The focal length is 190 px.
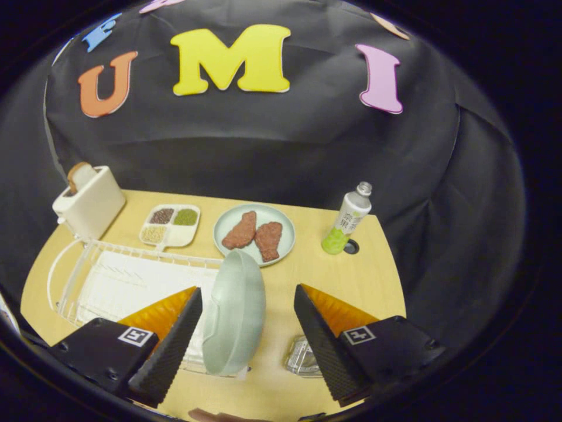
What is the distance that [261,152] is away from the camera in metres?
0.569

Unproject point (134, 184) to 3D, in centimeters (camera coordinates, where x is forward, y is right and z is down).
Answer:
(61.1, -60.4, -13.4)

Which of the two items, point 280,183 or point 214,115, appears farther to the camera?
point 280,183

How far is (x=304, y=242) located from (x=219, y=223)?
23.2 centimetres

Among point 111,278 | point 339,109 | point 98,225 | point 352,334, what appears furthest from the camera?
point 339,109

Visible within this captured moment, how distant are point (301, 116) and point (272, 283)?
51.6 centimetres

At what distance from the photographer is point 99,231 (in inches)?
13.15

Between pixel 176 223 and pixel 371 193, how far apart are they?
69.8 cm

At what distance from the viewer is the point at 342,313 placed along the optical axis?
9.7cm

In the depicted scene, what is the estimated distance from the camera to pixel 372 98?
16.65 inches

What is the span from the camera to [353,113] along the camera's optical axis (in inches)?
18.57

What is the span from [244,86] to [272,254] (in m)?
0.522

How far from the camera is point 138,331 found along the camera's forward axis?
5.2 centimetres

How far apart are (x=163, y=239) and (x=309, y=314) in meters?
0.433

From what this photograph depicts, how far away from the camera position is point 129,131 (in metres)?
0.439

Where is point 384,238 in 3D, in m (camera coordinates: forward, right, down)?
(0.533, 0.336, 0.096)

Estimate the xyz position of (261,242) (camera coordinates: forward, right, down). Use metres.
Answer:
(0.449, -0.046, 0.088)

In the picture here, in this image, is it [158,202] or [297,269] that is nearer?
[297,269]

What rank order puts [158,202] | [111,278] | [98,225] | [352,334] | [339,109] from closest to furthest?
[352,334], [111,278], [98,225], [339,109], [158,202]

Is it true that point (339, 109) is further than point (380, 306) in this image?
Yes

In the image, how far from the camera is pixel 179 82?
364 mm

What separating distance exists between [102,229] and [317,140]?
71.5cm

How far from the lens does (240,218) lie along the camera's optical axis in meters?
0.511
